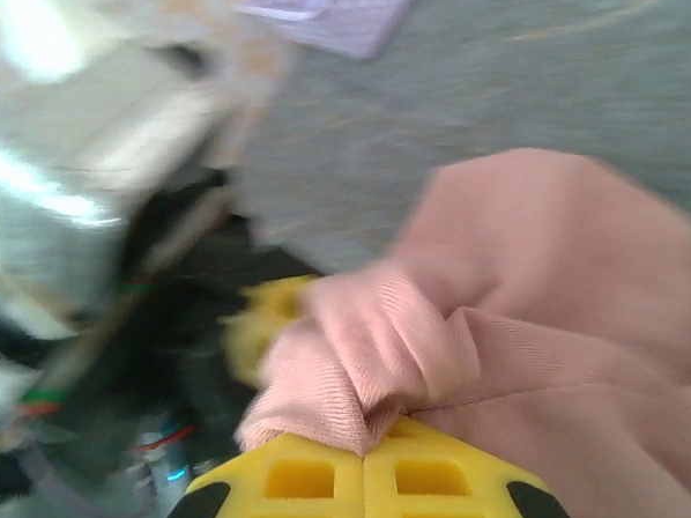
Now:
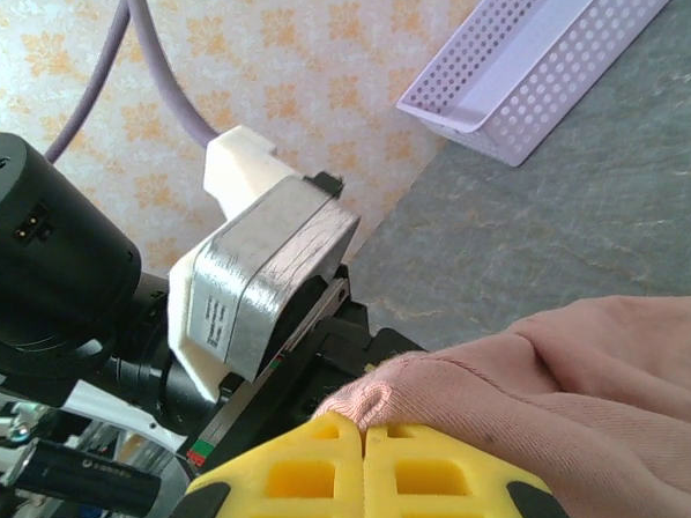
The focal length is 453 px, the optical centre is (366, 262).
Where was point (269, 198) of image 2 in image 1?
moved
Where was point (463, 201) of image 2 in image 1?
[320, 106]
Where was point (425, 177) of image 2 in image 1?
[284, 88]
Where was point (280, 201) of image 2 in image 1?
moved
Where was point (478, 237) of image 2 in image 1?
[335, 139]
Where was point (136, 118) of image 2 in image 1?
out of view
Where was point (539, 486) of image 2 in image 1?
on the gripper
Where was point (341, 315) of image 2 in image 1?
moved
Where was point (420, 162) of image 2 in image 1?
[280, 75]
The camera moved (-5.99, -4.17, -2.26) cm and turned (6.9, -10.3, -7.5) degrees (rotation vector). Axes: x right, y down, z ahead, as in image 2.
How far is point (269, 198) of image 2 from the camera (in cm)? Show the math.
Same point in image 1: it moved, so can't triangulate
Depth ≈ 11.2 cm
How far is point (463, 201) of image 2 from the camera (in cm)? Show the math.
Same point in image 1: (320, 106)
Lens distortion: small
Without the rotation = (320, 106) rotated by (-6.9, 10.3, 7.5) degrees = (418, 165)
Shift in x = 418 - 463 = -45 px
Pixels from centre = 418 - 366 = 52 px
Depth = (focal length × move right - pixels from centre × move ahead) / shift = (453 × (-5.99) - 52 × (-2.26)) / (-45) = (-2713.47 - (-117.52)) / (-45) = -2595.95 / (-45) = 57.7 cm
